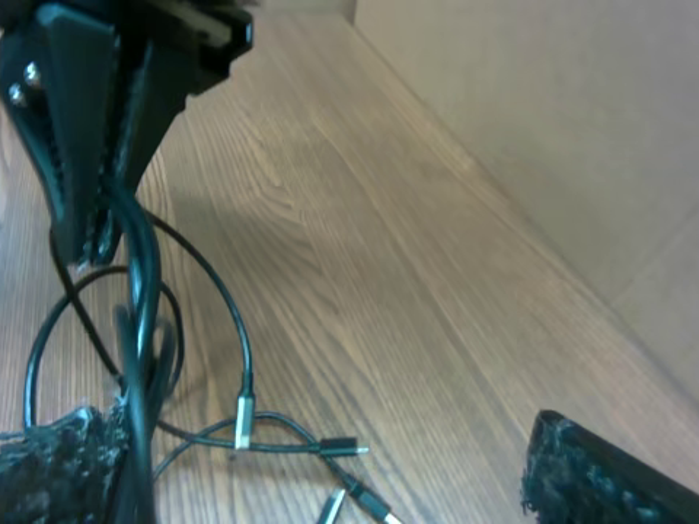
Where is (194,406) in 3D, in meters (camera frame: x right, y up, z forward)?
(-0.117, -0.109, 0.350)

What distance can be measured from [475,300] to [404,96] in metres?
0.382

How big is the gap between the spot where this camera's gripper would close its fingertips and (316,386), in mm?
289

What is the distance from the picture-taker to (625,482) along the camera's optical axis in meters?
0.069

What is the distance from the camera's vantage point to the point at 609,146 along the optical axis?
0.442 m

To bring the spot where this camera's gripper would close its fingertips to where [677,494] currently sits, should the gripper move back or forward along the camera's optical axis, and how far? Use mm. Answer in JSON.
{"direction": "back", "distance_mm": 31}

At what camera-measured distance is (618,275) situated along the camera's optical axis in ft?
1.502

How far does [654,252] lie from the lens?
1.380 feet

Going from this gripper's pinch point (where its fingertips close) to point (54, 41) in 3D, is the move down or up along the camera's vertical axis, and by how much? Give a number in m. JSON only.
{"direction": "up", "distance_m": 0.099}

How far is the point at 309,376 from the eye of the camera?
38.1 centimetres

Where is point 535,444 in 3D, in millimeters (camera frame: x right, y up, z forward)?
(37, -37, 97)

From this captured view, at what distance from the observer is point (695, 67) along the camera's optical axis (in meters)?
0.364

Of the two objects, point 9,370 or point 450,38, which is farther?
point 450,38

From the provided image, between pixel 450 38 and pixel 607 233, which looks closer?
pixel 607 233

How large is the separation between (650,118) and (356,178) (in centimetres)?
29.2

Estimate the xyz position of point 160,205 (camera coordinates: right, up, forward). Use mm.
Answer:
(-201, 60, 492)

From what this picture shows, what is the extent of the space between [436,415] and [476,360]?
0.068 meters

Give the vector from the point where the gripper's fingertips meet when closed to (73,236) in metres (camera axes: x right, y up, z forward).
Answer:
(-0.087, 0.043, 0.057)

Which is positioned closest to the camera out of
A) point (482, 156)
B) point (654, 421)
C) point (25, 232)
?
point (654, 421)

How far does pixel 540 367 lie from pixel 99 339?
0.373m

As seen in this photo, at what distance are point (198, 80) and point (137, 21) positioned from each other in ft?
0.143

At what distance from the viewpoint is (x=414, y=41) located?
700mm

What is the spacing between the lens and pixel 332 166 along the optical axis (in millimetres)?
573

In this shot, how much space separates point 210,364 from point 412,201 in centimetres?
29.3

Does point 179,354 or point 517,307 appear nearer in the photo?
point 179,354

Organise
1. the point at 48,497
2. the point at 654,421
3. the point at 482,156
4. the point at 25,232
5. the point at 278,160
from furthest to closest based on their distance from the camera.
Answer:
the point at 482,156
the point at 278,160
the point at 25,232
the point at 654,421
the point at 48,497

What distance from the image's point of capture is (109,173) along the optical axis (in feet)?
0.505
